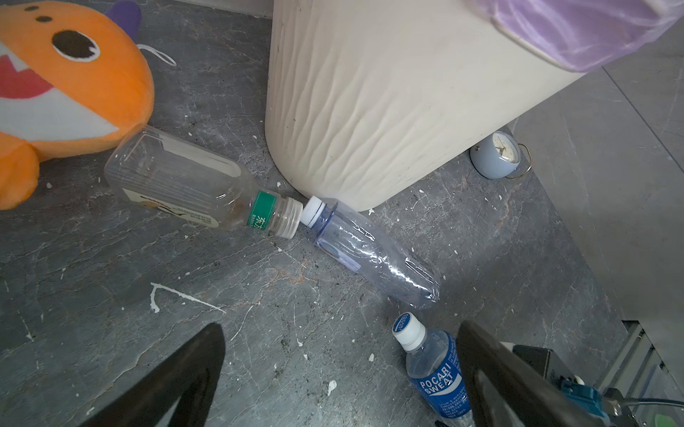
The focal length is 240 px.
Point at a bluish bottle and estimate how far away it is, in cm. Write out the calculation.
Pixel: (369, 255)
Edge pixels: (303, 207), (439, 298)
Span in the image = √((439 − 303)² + (298 − 207)²) = 164 px
True span ≈ 18.2 cm
Depth = focal length × true span ÷ span in the image = 240 × 18.2 ÷ 164 = 26.6 cm
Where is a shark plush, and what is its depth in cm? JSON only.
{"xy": [66, 80], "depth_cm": 16.9}
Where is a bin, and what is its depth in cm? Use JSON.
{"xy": [369, 104], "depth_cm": 16.3}
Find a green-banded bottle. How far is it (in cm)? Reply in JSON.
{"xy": [177, 180], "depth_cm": 20.6}
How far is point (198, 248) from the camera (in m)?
0.242
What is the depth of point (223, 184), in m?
0.221
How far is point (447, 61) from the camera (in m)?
0.125
